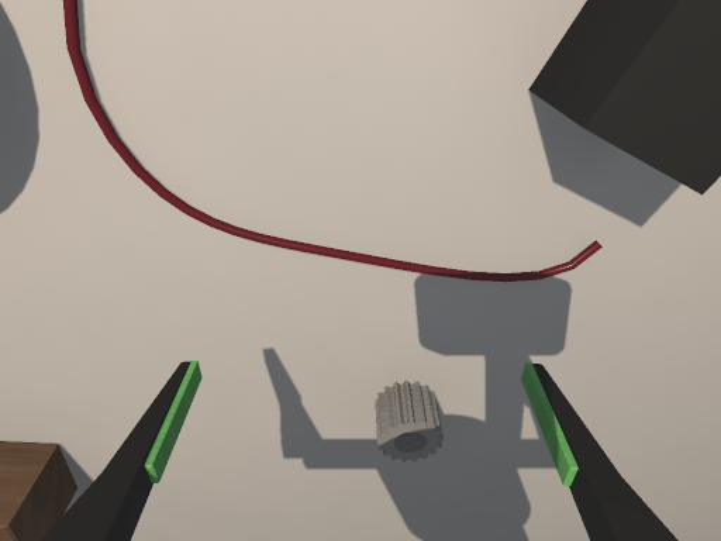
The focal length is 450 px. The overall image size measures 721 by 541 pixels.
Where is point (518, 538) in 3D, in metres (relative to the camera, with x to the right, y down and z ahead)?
(0.098, 0.166, 0.279)

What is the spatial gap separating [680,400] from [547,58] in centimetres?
17.4

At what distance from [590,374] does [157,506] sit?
0.238m

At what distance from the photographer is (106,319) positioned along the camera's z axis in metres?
0.176

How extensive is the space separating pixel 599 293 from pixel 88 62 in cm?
18.6

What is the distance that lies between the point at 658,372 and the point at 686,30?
0.157m

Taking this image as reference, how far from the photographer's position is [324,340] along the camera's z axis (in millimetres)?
184

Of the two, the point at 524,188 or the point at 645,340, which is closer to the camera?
the point at 524,188

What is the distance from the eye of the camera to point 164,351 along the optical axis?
18.6 centimetres

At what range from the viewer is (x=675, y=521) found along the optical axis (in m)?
0.270

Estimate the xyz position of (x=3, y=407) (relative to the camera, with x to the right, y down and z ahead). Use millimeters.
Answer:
(-162, 62, 204)

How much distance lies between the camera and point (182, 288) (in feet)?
0.552

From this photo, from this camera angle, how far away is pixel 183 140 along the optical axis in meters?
0.137

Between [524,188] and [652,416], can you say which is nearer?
[524,188]

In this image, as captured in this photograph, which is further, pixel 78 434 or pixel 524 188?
pixel 78 434

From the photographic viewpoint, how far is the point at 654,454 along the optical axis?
23.1 cm

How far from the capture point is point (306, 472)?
0.774ft

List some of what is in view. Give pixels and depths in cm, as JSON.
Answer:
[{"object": "block", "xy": [645, 82], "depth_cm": 9.4}, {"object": "gear", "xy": [407, 416], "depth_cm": 18.4}]
